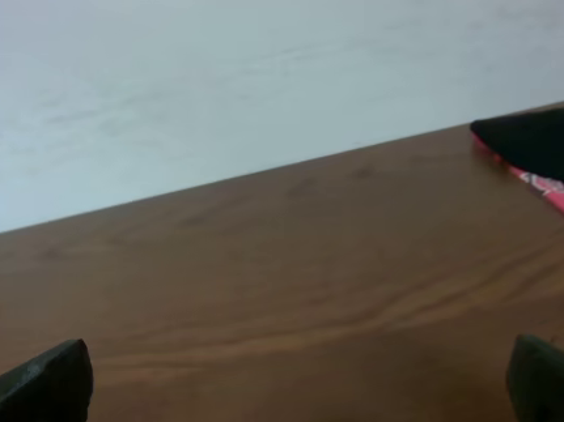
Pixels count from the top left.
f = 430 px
how far away is the spot at pixel (x=168, y=421) from the camera in this shot
(in centimeters) Tell me briefly. Answer: The estimated depth of the spot at pixel (x=168, y=421) from the camera is 29.2 cm.
how far away is the spot at pixel (x=247, y=59) from the camera in this shot
(in centimeters) Tell me briefly. Answer: The estimated depth of the spot at pixel (x=247, y=59) from the camera is 54.1 cm.
how far away is the spot at pixel (x=393, y=158) from the camera in this shot
(in centimeters) Tell me briefly. Answer: The estimated depth of the spot at pixel (x=393, y=158) from the camera is 55.4 cm.
how far away is the spot at pixel (x=504, y=144) from the camera in this shot
(in centimeters) Tell me briefly. Answer: The estimated depth of the spot at pixel (x=504, y=144) from the camera is 48.7 cm.
